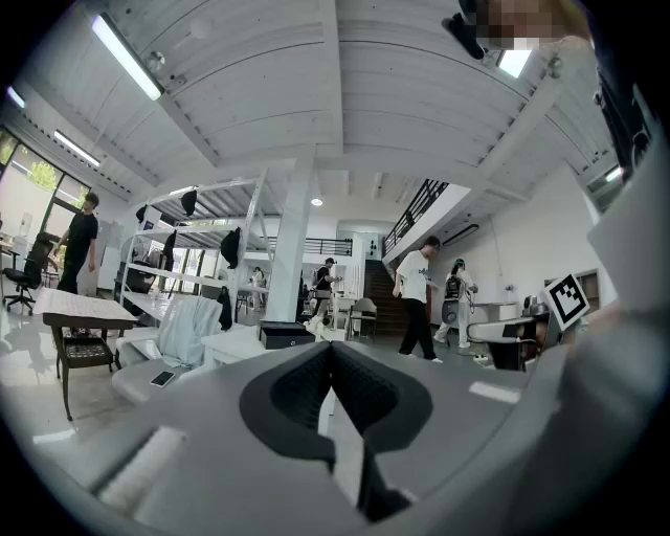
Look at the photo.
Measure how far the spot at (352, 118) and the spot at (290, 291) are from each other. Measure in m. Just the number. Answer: 1.96
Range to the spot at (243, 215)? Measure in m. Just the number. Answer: 1.68
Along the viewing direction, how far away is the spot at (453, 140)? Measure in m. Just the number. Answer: 1.35
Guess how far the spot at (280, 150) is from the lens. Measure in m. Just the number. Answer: 1.78
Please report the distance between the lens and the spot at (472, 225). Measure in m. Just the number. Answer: 2.58
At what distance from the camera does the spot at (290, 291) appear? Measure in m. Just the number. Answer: 1.36
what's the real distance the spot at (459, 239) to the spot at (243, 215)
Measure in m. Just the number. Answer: 4.42
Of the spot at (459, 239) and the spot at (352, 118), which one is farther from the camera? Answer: spot at (459, 239)
